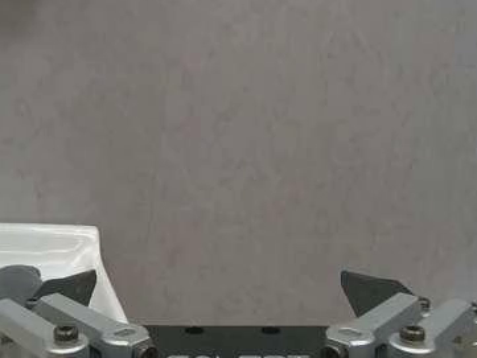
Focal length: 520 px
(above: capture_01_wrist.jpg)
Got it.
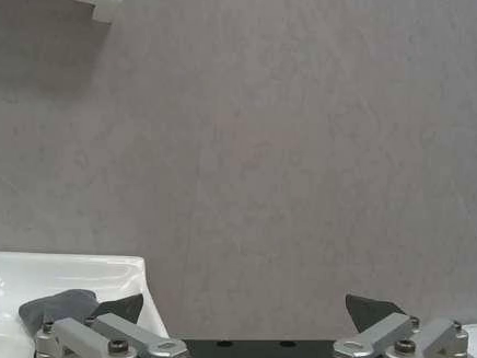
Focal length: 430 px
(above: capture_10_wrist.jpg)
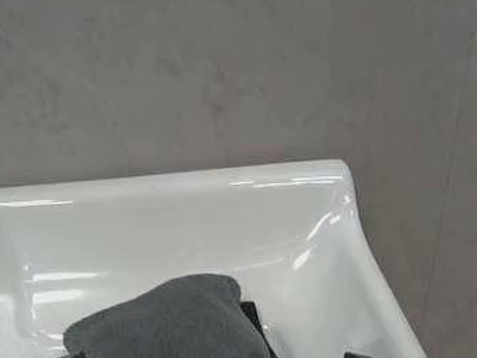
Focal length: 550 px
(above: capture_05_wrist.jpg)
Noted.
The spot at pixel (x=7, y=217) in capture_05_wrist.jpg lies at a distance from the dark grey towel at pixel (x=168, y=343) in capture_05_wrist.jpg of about 0.154 meters.
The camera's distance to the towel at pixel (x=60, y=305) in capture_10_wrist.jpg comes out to 0.549 meters.
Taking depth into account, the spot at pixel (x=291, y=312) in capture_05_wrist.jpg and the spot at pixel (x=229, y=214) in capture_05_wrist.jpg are 0.072 meters apart.
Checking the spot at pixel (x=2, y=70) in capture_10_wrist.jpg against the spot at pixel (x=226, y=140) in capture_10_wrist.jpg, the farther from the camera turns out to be the spot at pixel (x=226, y=140) in capture_10_wrist.jpg.
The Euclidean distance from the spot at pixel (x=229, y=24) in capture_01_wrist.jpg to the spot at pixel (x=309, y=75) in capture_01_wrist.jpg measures 0.156 meters.
